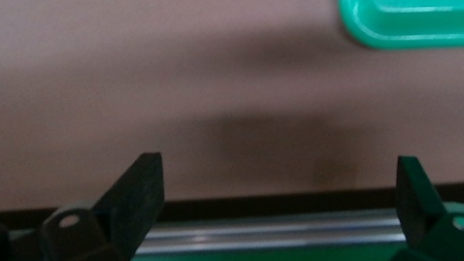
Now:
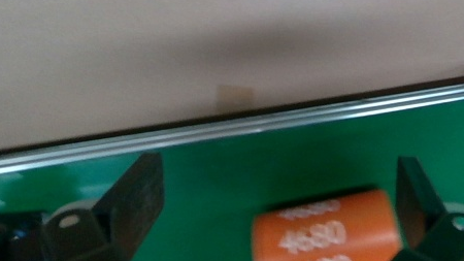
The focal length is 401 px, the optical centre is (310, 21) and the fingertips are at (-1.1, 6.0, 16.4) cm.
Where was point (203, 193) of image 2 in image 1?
out of view
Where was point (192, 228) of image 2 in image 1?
out of view
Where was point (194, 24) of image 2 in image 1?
[294, 88]
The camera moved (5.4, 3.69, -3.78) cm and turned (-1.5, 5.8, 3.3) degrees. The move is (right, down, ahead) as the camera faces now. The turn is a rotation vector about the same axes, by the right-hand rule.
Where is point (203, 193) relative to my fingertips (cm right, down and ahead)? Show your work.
In image 1: out of view, so can't triangulate
Depth by eye ≈ 24.8 cm
Right of the camera ≈ -6.6 cm
Down from the camera ≈ 10.8 cm
From the fingertips = (right, down, depth) - fingertips = (-6.6, 10.8, 24.8) - (-1.1, 6.0, 16.4) = (-5.5, 4.8, 8.4) cm
Between the fingers? no
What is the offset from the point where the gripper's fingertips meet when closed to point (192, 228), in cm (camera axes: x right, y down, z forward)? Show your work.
In image 1: out of view, so can't triangulate
Depth by eye ≈ 25.0 cm
Right of the camera ≈ -7.4 cm
Down from the camera ≈ 13.1 cm
From the fingertips = (right, down, depth) - fingertips = (-7.4, 13.1, 25.0) - (-1.1, 6.0, 16.4) = (-6.3, 7.1, 8.6) cm
Between the fingers? no
